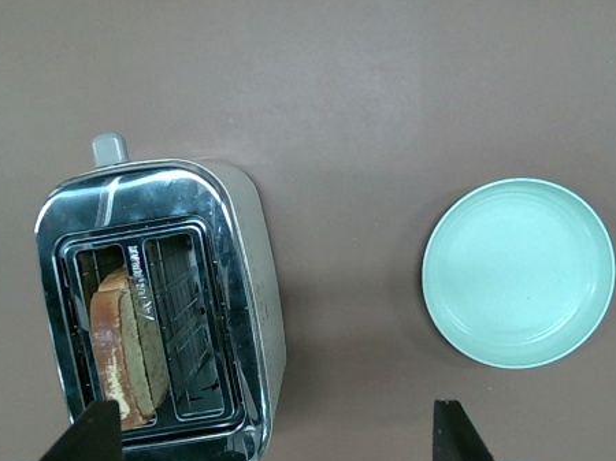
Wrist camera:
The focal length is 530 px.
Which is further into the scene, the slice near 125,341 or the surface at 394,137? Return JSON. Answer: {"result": "surface at 394,137"}
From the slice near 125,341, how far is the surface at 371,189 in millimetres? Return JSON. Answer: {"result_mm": 298}
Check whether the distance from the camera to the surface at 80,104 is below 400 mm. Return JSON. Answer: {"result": false}
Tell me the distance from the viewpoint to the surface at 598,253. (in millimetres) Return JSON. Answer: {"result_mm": 544}
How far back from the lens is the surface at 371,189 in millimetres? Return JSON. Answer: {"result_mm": 558}
